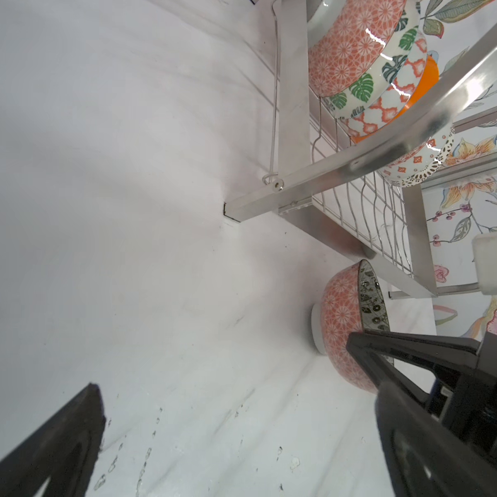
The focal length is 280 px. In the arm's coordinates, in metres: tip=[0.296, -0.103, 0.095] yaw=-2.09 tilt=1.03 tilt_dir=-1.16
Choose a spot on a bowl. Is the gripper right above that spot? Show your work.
Bowl: pixel (348, 49)
Going straight down, the gripper lands at: (124, 375)
Gap right in the image ≈ 0.131 m
Gap up in the image ≈ 0.248 m
Image right, in the arm's axes = (cos(yaw), sin(yaw)) = (cos(-2.09), sin(-2.09)) = (-0.496, -0.868)
Image up, in the arm's axes = (-sin(yaw), cos(yaw)) = (0.868, -0.496)
Move = gap right · image right + gap up · image up = 0.131 · (-0.496, -0.868) + 0.248 · (0.868, -0.496) = (0.150, -0.237) m
Target = tip + move = (0.296, -0.103) + (0.150, -0.237) = (0.446, -0.340) m
Length of the move = √(0.150² + (-0.237)²) = 0.280 m
Lined up (within 0.02 m)? 0.280 ≥ 0.02, so no
